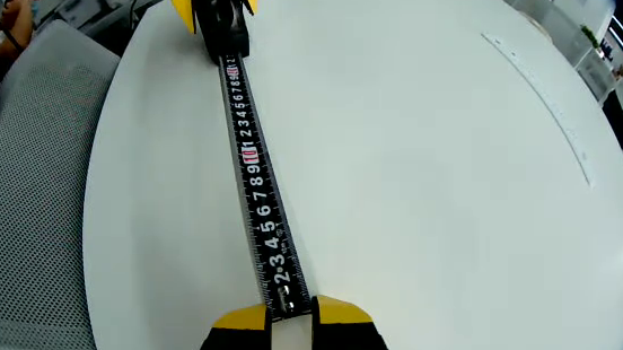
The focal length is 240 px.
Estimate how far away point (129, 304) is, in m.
0.13
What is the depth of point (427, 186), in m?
0.15
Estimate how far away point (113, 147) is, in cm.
18.8
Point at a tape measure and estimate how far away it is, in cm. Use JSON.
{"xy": [280, 274], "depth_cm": 11.5}
